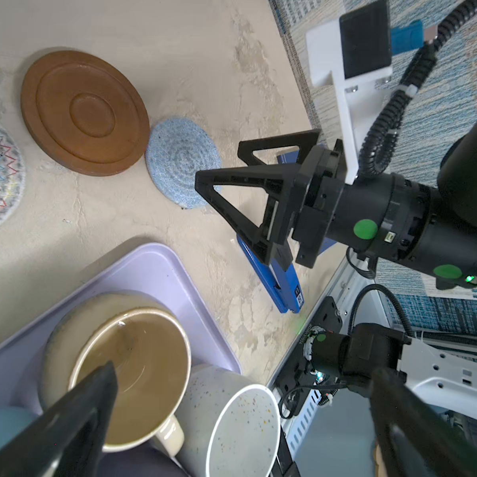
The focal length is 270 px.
**Question:** Suppose the picture is rotated 180 degrees. Which side of the gripper would the beige mug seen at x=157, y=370 then be on, right or left?
**Answer:** right

**Question:** If you had to nudge the beige mug into the gripper's reach, which direction, right or left, in the camera frame would you nudge it?
**Answer:** right

